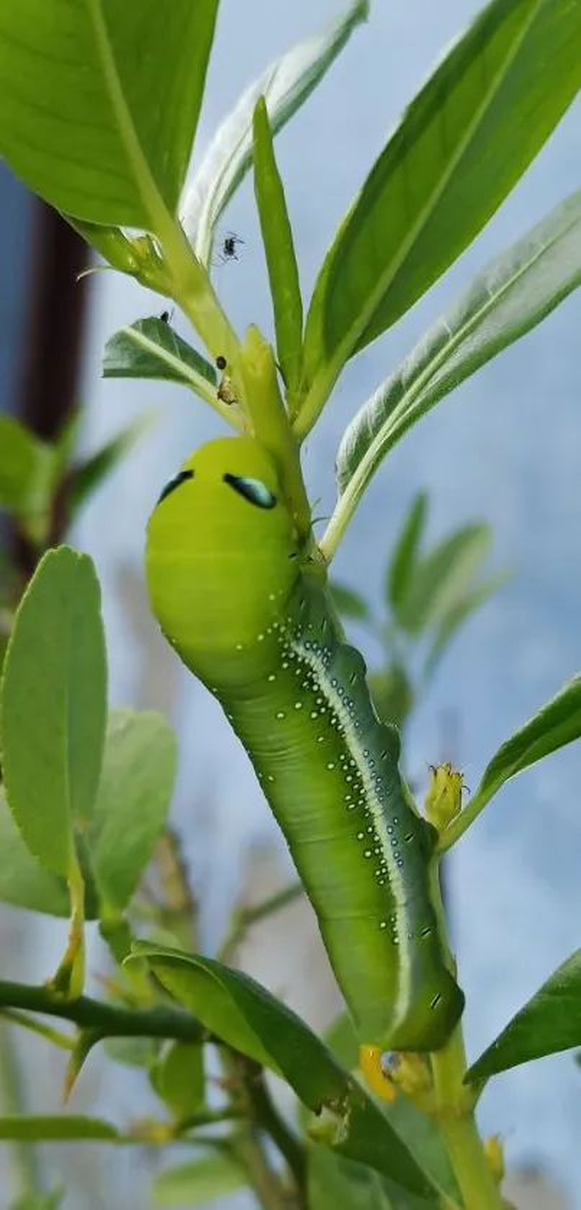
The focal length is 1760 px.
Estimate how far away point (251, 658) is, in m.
0.200
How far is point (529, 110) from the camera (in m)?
0.185
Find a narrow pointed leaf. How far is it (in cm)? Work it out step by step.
Position in the image: (286, 1057)
Opposite edges: (136, 942), (430, 1187)
Apparent span = √((430 − 136)² + (1187 − 942)²) = 383 px
True span ≈ 4.3 cm
Distance = focal length × true span ÷ apparent span = 1760 × 4.3 ÷ 383 = 19.8 cm
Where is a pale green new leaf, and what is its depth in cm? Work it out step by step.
Position in the image: (277, 253)
Opposite edges: (260, 97), (291, 414)
Apparent span = √((291 − 260)² + (414 − 97)²) = 319 px
True span ≈ 3.4 cm
Distance = focal length × true span ÷ apparent span = 1760 × 3.4 ÷ 319 = 18.8 cm
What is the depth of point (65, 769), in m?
0.232
